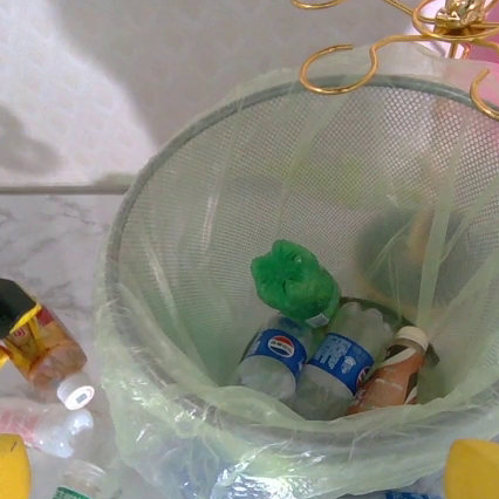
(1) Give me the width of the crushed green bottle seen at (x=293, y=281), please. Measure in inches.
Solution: Looks like 2.3 in.
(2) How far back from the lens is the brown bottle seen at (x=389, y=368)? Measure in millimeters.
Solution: Roughly 446 mm from the viewpoint.
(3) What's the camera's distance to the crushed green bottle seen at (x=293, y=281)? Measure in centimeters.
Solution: Depth: 39.6 cm.
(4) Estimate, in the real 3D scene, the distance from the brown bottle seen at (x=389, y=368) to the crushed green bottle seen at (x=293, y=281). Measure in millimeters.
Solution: Around 139 mm, point to point.
